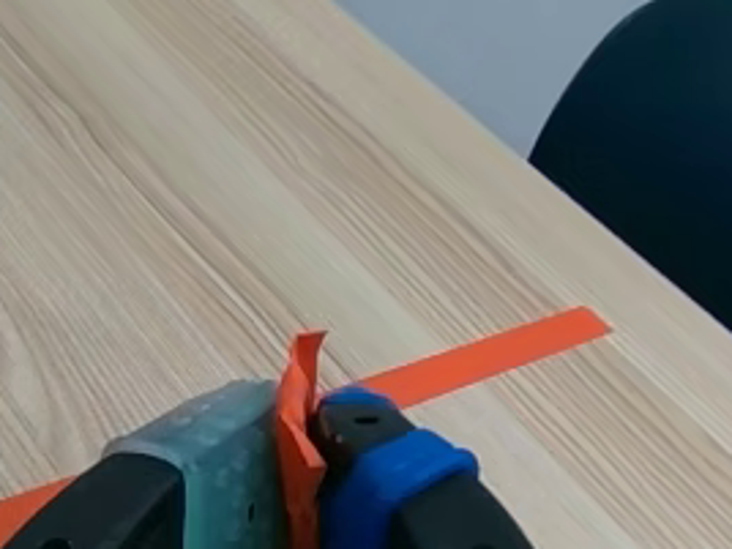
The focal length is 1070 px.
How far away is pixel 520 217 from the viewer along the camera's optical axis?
1.766 ft

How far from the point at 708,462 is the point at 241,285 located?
20.5 centimetres

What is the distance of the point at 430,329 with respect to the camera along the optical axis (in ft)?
1.485

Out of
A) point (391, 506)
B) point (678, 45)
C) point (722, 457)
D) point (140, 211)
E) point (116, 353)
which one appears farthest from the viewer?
point (678, 45)

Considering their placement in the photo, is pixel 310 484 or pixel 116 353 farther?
pixel 116 353

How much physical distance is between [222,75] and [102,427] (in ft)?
0.865

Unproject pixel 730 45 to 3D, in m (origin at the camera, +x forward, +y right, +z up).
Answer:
(0.665, 0.223, 0.139)

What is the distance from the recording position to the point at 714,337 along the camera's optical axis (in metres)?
0.500

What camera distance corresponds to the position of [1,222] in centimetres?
43.8

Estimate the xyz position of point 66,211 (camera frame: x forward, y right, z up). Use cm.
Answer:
(45.4, -12.4, 2.5)

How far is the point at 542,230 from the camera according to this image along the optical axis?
1.753 feet

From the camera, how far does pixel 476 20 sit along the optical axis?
1.111 m

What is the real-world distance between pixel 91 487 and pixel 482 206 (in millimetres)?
453

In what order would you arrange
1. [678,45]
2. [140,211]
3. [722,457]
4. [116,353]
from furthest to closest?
1. [678,45]
2. [140,211]
3. [722,457]
4. [116,353]

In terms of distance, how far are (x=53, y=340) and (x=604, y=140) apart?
0.428 meters

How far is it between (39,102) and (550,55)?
0.705 meters

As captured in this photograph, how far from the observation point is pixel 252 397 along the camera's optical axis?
122mm

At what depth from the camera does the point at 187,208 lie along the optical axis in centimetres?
47.6

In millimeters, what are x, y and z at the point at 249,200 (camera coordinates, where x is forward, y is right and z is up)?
(494, -52, 32)

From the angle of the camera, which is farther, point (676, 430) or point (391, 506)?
point (676, 430)

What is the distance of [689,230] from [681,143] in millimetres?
55

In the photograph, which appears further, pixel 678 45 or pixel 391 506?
pixel 678 45

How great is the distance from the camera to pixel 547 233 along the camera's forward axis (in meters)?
0.534
